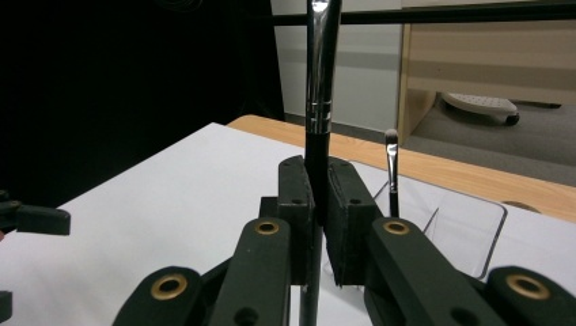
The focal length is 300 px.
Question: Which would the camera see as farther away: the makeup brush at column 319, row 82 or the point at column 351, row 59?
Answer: The point at column 351, row 59

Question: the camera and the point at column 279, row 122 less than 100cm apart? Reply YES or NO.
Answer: YES

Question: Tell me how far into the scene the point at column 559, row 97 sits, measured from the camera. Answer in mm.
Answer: Approx. 1088mm

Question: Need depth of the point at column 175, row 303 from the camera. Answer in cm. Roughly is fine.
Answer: Approx. 5cm

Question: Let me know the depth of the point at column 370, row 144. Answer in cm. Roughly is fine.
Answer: Approx. 52cm

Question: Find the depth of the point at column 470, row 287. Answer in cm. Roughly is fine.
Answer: Approx. 5cm

